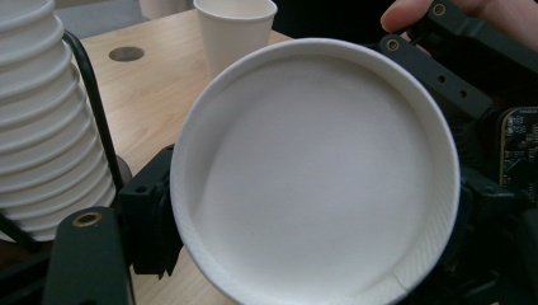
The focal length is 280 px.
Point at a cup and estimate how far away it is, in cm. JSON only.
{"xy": [236, 20], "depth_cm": 26.8}
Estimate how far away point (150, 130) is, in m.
0.298
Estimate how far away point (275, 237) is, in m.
0.081
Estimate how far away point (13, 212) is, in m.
0.163
